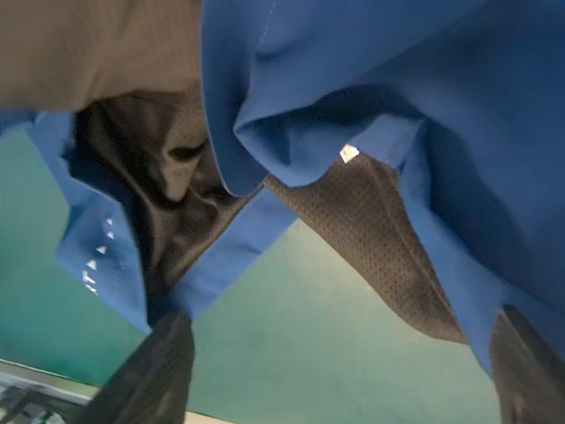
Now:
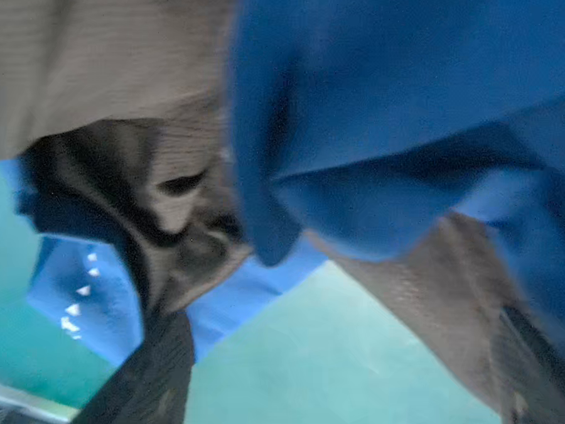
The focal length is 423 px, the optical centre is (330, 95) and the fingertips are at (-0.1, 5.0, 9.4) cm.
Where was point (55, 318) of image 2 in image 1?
[77, 273]
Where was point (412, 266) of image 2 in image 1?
[350, 211]
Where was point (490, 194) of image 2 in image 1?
[383, 135]
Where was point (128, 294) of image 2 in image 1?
[133, 252]
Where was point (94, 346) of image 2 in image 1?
[106, 296]
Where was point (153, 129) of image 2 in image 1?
[171, 106]
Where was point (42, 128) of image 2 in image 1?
[101, 87]
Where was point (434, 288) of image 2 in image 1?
[371, 230]
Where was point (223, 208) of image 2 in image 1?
[215, 180]
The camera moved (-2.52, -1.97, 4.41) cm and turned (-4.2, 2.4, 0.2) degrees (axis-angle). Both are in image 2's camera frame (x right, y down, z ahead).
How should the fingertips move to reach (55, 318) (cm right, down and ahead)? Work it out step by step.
In image 1: (77, 273)
Lens distortion: small
With the camera's turn undone = (77, 273) rotated by (4.2, -2.4, -0.2) degrees = (60, 243)
Parallax in y = 243 - 318 = -75 px
Pixels from centre = 243 - 95 = 148 px
Depth = (focal length × move down - pixels from centre × move ahead) / parallax = (423 × (-1.97) - 148 × 4.41) / (-75) = (-833.31 - 652.68) / (-75) = -1485.99 / (-75) = 19.8 cm
Right of the camera ≈ -12.9 cm
Down from the camera ≈ 9.9 cm
Offset = (right, down, depth) - fingertips = (-12.9, 9.9, 19.8) - (-0.1, 5.0, 9.4) = (-12.8, 4.9, 10.4) cm
If I closed now, would that point be between the fingertips? no
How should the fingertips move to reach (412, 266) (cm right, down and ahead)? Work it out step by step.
In image 1: (350, 211)
Lens distortion: small
With the camera's turn undone = (350, 211) rotated by (4.2, -2.4, -0.2) degrees = (332, 178)
Parallax in y = 178 - 266 = -88 px
Pixels from centre = 178 - 95 = 83 px
Depth = (focal length × move down - pixels from centre × move ahead) / parallax = (423 × (-1.97) - 83 × 4.41) / (-88) = (-833.31 - 366.03) / (-88) = -1199.34 / (-88) = 13.6 cm
Right of the camera ≈ 2.7 cm
Down from the camera ≈ 5.2 cm
Offset = (right, down, depth) - fingertips = (2.7, 5.2, 13.6) - (-0.1, 5.0, 9.4) = (2.8, 0.2, 4.2) cm
If I closed now, would that point be between the fingertips? no
